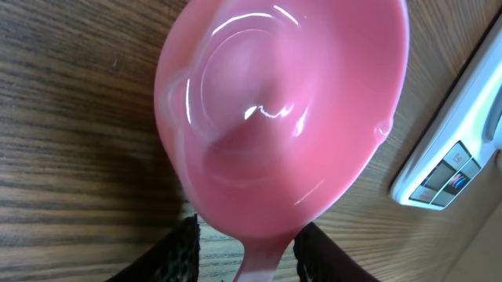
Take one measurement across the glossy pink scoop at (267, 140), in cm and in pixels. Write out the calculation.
Real span ≈ 7.6 cm
Edges: (161, 140), (383, 140)
Span in the image = 383 - 161 = 222 px
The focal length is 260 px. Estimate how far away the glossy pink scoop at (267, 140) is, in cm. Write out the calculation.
Depth = focal length · real span / span in the image = 260 · 7.6 / 222 = 8.9 cm
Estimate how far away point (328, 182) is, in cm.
9.2
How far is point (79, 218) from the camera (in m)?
0.076
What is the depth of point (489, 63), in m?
0.170
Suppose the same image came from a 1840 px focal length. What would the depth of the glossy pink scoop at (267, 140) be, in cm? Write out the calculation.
Depth = focal length · real span / span in the image = 1840 · 7.6 / 222 = 63.0 cm
